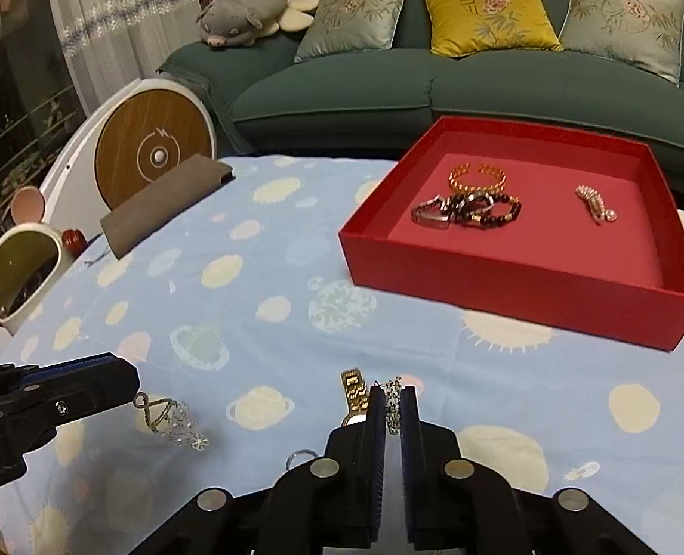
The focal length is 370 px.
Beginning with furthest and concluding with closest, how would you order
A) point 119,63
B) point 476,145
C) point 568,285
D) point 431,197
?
point 119,63, point 476,145, point 431,197, point 568,285

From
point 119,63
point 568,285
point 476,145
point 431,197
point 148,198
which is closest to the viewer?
point 568,285

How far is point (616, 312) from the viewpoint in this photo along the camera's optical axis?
0.17 m

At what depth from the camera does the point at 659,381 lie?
0.15 metres

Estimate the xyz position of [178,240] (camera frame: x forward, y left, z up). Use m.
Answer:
(0.414, 0.200, 0.046)

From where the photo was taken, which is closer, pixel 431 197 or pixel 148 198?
pixel 431 197

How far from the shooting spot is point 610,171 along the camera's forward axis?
31.0 centimetres

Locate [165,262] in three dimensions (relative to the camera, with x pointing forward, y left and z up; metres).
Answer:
(0.383, 0.202, 0.020)

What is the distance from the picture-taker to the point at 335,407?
207mm

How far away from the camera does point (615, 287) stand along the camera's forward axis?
161 mm

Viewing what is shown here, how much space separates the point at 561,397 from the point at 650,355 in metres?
0.07

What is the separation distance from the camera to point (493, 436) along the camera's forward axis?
0.552ft

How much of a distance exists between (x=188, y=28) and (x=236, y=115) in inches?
24.09

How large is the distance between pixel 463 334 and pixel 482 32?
110.0 cm

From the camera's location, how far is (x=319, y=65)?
3.551 ft

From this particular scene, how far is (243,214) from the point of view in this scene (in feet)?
1.35

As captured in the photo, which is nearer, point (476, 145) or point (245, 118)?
point (476, 145)

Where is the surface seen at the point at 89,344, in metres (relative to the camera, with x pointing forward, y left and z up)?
(0.314, 0.268, -0.063)

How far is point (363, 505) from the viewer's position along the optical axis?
0.07 metres

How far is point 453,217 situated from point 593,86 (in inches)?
27.46

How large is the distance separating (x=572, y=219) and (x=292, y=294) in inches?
9.94

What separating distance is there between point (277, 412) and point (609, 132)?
0.85m

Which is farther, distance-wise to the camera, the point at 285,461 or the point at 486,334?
the point at 486,334
